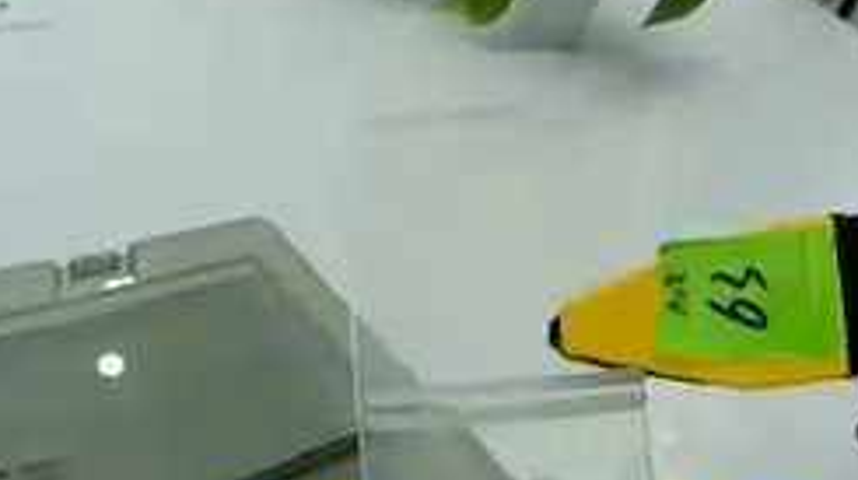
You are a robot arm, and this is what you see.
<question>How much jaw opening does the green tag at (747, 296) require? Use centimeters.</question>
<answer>1.9 centimeters</answer>
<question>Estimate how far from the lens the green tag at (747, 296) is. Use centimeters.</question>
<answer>11.0 centimeters</answer>
